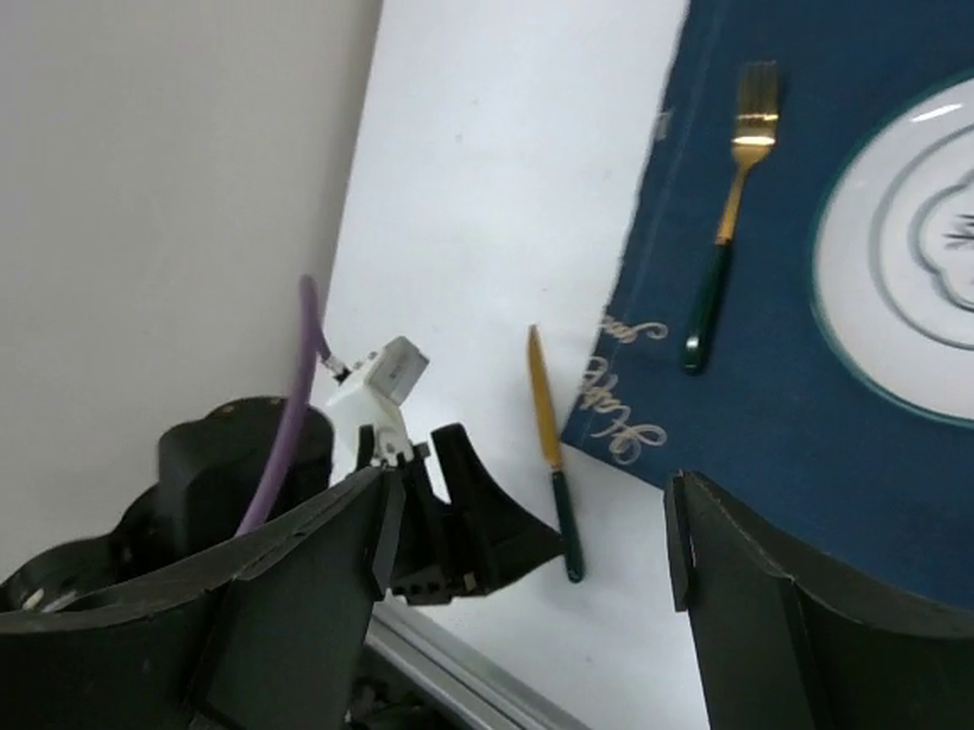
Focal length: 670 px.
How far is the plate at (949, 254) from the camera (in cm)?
34.7
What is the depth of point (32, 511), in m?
0.57
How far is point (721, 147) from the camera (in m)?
0.43
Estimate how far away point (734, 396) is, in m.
0.41
